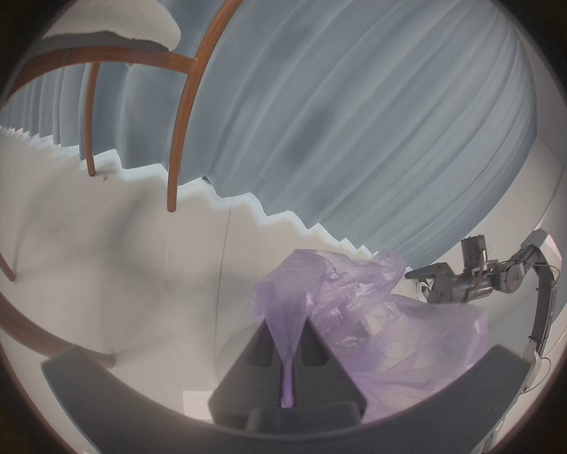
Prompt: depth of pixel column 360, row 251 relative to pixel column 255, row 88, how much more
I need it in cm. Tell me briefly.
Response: by 59.8 cm

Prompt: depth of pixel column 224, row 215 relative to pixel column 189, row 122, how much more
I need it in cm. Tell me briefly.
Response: by 21.5 cm

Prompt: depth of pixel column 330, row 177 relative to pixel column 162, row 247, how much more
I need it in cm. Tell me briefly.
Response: by 22.5 cm

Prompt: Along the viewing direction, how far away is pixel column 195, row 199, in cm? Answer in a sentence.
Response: That's 49.5 cm.

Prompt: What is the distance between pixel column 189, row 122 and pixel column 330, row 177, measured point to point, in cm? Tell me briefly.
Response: Somewhere around 49.8 cm.

